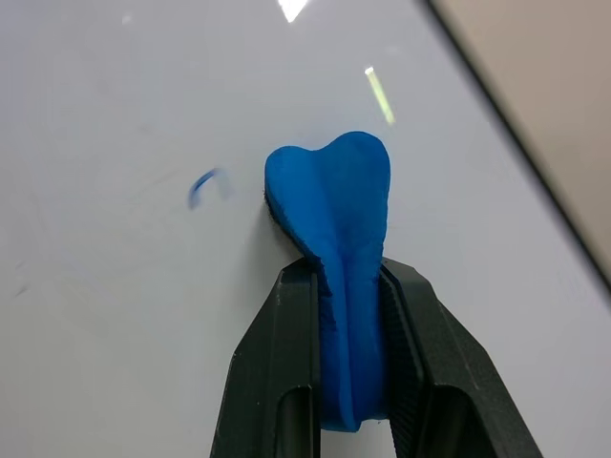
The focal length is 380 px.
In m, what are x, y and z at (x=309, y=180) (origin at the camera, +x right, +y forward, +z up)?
(0.002, 0.101, 0.013)

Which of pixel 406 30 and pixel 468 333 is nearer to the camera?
pixel 468 333

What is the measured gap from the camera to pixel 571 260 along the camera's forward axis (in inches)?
4.94

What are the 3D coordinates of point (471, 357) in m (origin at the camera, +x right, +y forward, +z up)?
(0.029, 0.064, -0.022)

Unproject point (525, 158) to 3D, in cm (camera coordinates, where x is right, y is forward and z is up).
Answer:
(7.4, 12.3, 2.3)

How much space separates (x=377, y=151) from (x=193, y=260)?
0.205ft

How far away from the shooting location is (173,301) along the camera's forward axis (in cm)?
11.3

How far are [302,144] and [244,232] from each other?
3.3 centimetres

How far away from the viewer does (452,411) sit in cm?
6.1

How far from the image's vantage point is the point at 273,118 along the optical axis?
11.9 cm

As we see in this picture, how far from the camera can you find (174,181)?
0.115 m

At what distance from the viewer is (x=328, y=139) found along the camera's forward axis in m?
0.120

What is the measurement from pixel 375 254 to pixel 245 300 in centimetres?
4.7

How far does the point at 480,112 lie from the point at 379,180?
56 millimetres

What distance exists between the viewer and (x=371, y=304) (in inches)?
3.11

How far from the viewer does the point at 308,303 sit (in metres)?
0.071

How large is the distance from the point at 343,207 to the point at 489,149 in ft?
0.204

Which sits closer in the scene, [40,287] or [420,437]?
[420,437]

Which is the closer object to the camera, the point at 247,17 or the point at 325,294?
the point at 325,294

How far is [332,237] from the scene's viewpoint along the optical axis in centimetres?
9.0

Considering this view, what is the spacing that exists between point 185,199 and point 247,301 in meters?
0.036
